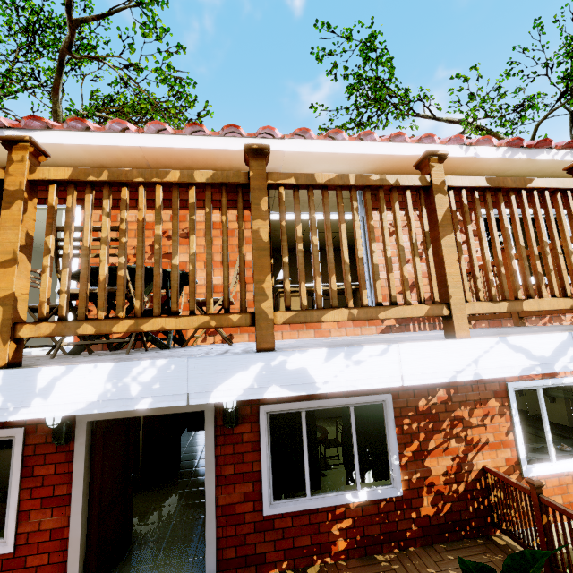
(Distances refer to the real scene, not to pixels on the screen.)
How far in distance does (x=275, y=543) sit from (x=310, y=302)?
6296 millimetres

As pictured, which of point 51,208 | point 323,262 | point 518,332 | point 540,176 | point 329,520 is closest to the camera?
point 51,208

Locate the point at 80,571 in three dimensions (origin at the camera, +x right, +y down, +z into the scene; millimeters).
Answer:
(-2527, 3491, 3508)

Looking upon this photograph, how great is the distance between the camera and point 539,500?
354 cm

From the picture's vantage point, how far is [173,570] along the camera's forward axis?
3904 millimetres

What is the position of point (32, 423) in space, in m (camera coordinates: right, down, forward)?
(-3.28, 1.78, 3.70)

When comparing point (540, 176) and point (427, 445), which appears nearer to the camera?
point (427, 445)

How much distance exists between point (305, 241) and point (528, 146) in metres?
5.26

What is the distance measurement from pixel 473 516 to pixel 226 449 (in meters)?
3.77

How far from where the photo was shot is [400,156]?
4453 mm

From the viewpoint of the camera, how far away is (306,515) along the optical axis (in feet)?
12.9

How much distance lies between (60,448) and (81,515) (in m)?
0.85

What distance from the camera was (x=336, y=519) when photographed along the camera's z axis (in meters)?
3.98

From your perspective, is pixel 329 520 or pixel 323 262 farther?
pixel 323 262

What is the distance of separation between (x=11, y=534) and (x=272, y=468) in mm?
3219

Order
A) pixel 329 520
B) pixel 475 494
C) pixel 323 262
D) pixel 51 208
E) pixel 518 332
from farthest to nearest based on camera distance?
1. pixel 323 262
2. pixel 475 494
3. pixel 329 520
4. pixel 518 332
5. pixel 51 208

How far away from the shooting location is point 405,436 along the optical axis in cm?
430

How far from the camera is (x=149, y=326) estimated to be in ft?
4.38

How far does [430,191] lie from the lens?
5.52 feet

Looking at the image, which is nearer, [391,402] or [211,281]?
[211,281]

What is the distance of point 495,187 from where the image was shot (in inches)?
68.4

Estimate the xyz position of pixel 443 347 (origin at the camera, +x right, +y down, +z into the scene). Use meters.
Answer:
(0.79, 0.31, 1.44)

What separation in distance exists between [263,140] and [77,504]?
17.7 ft
